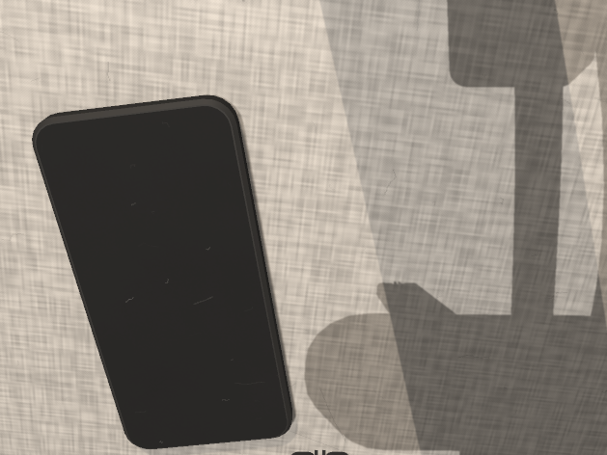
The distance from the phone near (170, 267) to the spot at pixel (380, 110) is 96 millimetres.
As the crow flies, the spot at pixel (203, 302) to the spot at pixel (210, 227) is 32 millimetres.
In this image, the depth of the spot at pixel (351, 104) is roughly 243 millimetres.
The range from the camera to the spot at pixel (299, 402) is 299 millimetres.
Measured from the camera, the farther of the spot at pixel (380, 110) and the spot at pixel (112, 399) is the spot at pixel (112, 399).
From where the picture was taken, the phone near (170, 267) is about 264 millimetres away.
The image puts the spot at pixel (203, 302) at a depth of 270 millimetres.
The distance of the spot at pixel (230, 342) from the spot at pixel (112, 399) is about 64 millimetres.
